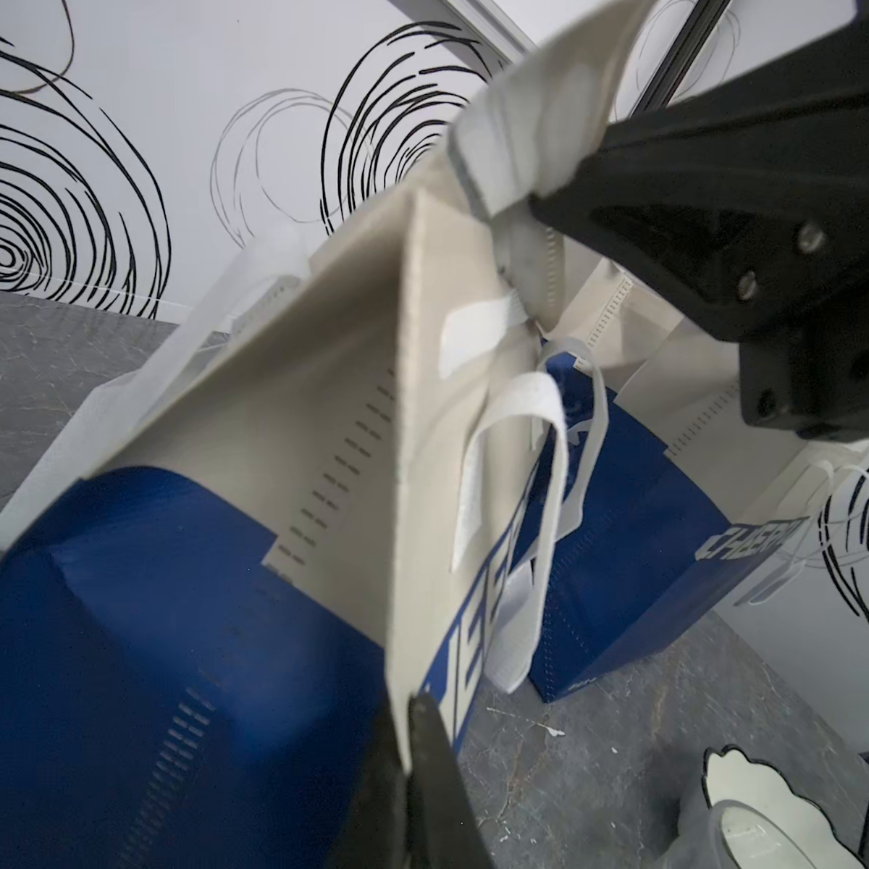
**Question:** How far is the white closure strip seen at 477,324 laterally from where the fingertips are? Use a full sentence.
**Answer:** To line the gripper up with the white closure strip seen at 477,324, it needs to move 1.6 cm to the right.

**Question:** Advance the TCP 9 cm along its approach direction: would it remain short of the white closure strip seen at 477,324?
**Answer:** no

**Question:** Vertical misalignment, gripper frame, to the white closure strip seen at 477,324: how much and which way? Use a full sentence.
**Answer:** In the gripper frame, the vertical correction needed to align with the white closure strip seen at 477,324 is 6.2 cm up.

